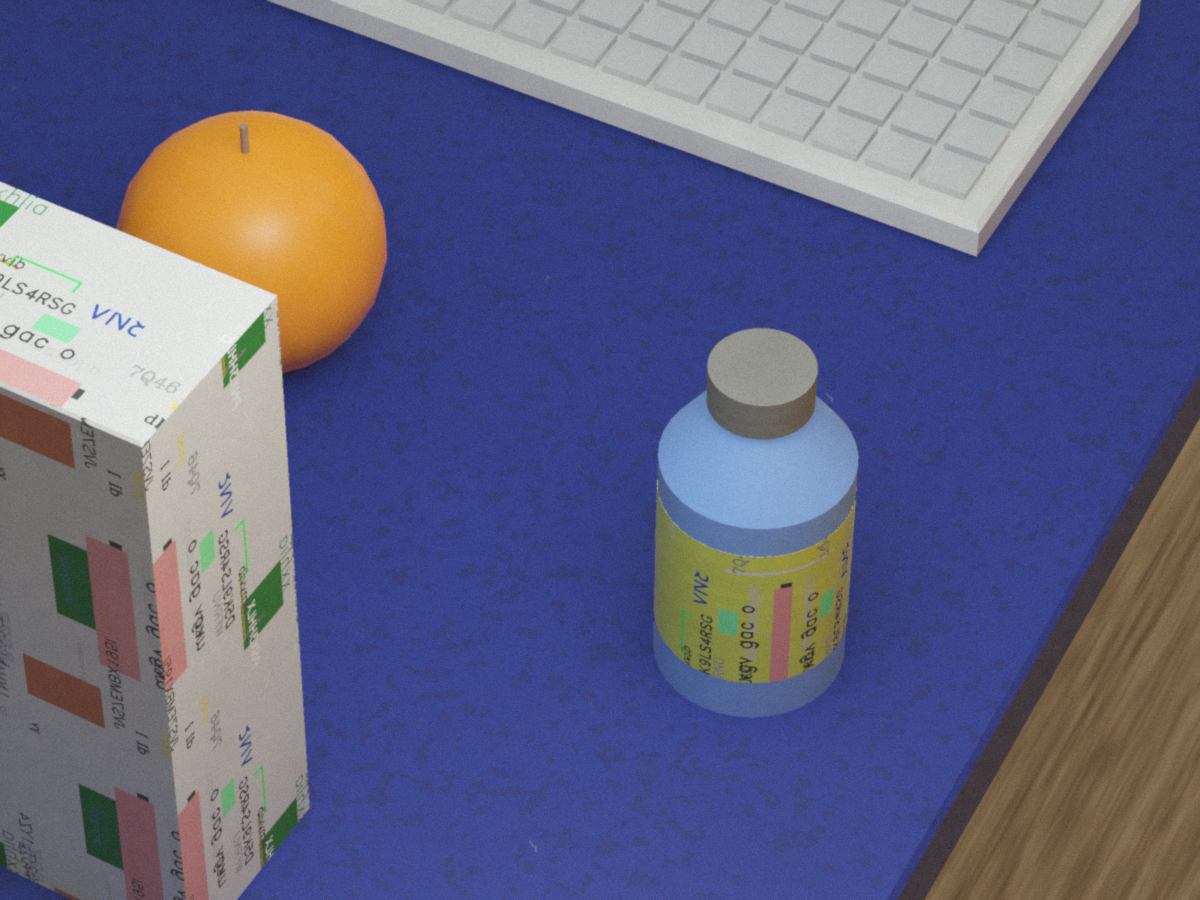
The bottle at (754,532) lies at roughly 46 in from the camera.
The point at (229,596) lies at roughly 44 in from the camera.
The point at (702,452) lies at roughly 46 in from the camera.
